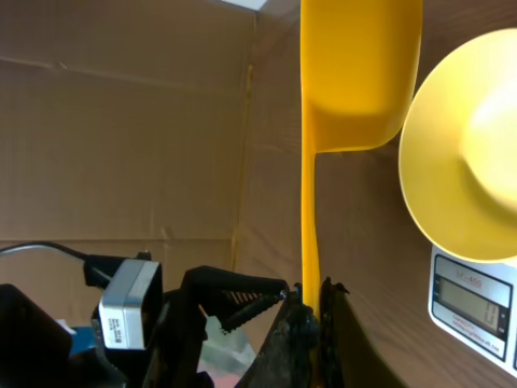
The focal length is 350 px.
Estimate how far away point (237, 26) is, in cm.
88.0
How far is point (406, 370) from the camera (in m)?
0.338
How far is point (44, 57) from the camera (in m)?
0.732
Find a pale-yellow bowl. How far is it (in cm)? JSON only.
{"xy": [507, 133], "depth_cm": 21.1}
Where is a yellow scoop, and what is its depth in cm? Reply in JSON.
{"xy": [359, 75], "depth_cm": 10.6}
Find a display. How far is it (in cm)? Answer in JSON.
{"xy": [460, 298], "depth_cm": 26.3}
